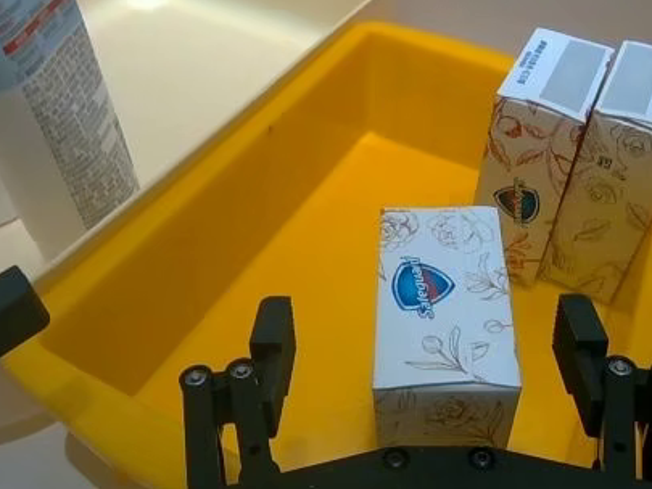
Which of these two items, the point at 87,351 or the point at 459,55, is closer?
the point at 87,351

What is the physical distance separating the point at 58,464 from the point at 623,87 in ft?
0.836

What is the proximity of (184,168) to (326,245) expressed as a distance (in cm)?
9.6

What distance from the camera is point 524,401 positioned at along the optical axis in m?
0.257

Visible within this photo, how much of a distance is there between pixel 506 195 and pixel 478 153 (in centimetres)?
8.5

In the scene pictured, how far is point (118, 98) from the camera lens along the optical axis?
40.5 cm

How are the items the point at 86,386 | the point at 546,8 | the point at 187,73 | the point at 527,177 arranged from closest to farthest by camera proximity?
the point at 86,386 < the point at 527,177 < the point at 546,8 < the point at 187,73

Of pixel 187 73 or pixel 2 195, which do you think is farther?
pixel 187 73

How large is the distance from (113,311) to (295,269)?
0.329ft

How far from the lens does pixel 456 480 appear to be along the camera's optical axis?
0.119 metres

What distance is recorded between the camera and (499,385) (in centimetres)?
14.7

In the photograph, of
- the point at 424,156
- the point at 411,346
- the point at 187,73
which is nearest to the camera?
the point at 411,346

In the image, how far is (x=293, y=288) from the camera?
0.983 feet

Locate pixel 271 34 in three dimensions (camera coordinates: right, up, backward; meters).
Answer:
(-0.040, 0.153, -0.455)

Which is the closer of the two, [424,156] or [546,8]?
[424,156]

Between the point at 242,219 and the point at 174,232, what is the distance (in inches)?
1.82

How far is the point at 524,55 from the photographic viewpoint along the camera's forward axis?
0.821 ft

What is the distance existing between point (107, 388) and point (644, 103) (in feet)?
0.671

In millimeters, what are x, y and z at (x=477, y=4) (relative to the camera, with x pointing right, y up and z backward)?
(101, 161, -403)

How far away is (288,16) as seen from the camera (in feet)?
1.476

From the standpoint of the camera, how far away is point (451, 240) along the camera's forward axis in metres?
0.178

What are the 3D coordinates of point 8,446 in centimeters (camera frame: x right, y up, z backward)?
(-11.7, -7.5, -25.4)

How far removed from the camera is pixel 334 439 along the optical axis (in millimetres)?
253
